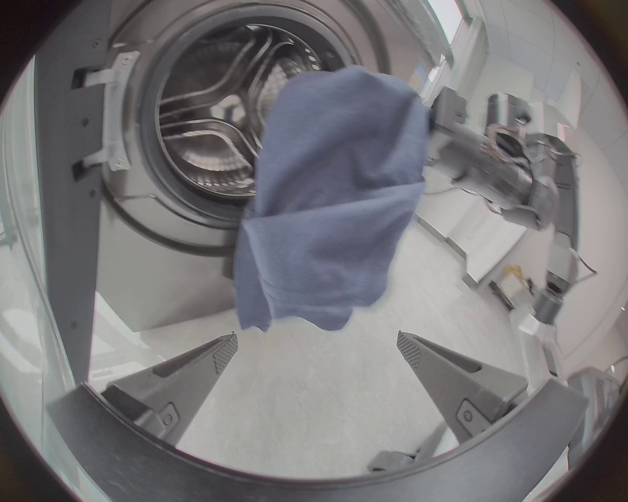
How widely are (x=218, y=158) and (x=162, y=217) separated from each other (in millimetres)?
314

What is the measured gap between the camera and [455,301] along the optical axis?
977 millimetres

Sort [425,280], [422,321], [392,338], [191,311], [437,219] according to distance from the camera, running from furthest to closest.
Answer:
1. [437,219]
2. [425,280]
3. [422,321]
4. [392,338]
5. [191,311]

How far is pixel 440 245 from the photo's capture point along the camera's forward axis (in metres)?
1.814

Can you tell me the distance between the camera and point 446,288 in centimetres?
106.1

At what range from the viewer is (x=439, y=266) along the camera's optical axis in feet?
4.254

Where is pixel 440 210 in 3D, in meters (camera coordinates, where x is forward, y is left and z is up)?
(1.892, -1.681, 0.537)

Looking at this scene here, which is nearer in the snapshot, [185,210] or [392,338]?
[185,210]

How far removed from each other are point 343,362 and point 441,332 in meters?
0.624

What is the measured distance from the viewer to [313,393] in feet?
1.175

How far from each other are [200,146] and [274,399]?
26.33 inches

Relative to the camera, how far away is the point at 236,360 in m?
0.355

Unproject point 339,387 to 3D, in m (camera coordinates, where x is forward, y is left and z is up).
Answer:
(0.387, -0.070, -0.380)

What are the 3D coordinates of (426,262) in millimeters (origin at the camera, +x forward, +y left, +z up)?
(1245, -933, -98)

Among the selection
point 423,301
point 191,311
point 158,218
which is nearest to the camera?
point 158,218

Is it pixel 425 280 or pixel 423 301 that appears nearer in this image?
pixel 423 301

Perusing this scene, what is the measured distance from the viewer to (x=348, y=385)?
1.313 ft

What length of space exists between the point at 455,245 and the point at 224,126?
2772 mm

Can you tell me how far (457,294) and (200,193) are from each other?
1612mm

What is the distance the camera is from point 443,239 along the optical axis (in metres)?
1.978

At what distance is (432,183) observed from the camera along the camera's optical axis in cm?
184.9

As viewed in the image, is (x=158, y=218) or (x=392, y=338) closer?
(x=158, y=218)

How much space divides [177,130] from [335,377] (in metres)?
0.779
